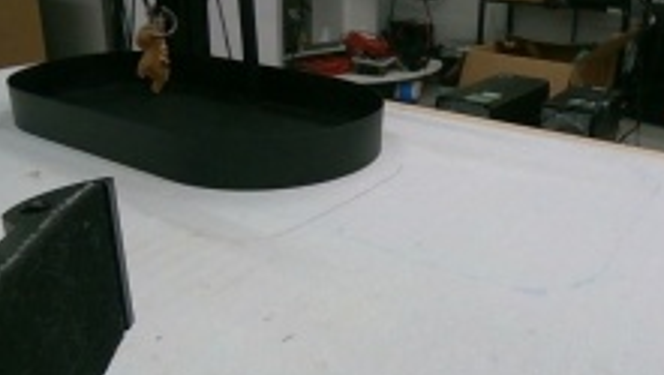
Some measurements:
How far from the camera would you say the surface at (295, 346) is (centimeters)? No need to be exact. Estimated at 22 centimeters.
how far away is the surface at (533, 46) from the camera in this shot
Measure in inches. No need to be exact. It's 113 inches away.
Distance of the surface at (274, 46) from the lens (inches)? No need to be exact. The camera is 105 inches from the surface at (274, 46).
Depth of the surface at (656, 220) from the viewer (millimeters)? Roughly 309 millimeters from the viewpoint.
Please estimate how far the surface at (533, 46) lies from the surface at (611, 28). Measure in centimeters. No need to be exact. Straight line: 45 centimeters.
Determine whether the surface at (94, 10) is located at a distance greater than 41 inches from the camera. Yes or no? Yes.
